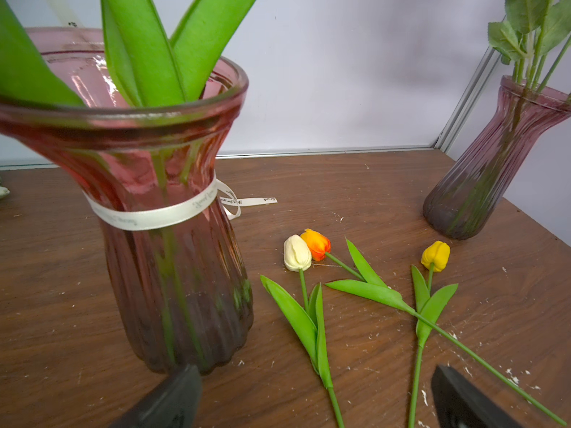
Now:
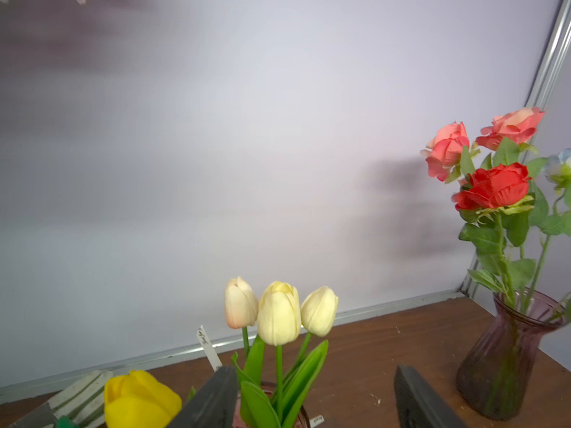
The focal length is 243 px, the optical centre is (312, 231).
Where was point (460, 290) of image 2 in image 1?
[433, 146]
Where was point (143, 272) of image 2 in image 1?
out of view
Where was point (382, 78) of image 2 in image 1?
out of view
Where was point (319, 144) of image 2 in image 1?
out of view
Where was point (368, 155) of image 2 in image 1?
out of view
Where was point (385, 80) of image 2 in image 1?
out of view
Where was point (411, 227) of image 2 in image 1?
[404, 32]
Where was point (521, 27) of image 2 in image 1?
out of view
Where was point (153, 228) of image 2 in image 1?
out of view
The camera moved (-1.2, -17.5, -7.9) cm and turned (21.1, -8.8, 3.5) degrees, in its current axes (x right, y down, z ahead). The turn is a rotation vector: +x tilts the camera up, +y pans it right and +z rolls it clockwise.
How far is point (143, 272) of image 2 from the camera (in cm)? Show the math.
Match in image 1: out of view, so can't triangulate
Depth ≈ 45.4 cm
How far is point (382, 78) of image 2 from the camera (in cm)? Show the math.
Match in image 1: out of view, so can't triangulate
Depth ≈ 44.4 cm
